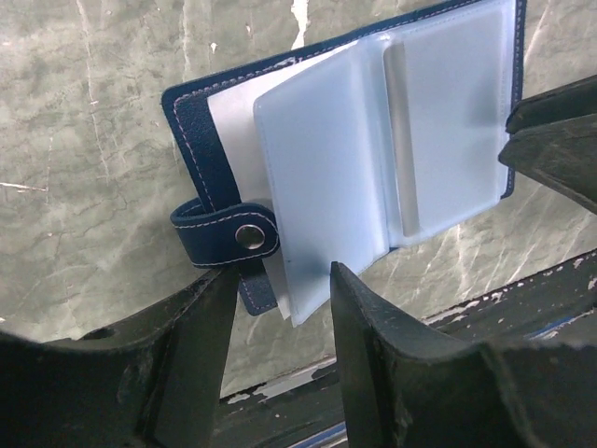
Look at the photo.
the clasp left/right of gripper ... left
